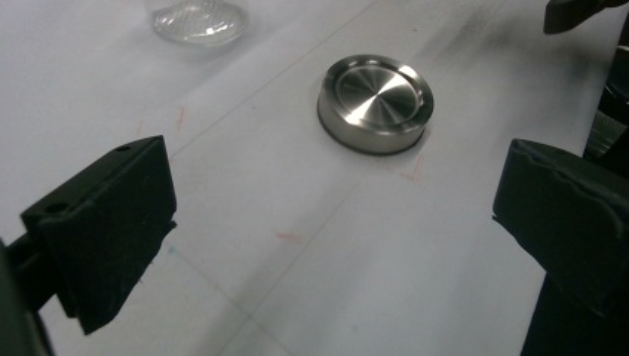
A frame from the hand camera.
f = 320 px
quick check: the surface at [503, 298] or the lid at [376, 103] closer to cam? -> surface at [503, 298]
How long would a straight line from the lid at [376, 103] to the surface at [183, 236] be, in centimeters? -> 13.4
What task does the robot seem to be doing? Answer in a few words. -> Reaching for a round metal object
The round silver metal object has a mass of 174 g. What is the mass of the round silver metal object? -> The round silver metal object has a mass of 174 g.
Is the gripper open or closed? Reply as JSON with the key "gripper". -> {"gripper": "open"}
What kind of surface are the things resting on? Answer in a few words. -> A white surface with faint lines
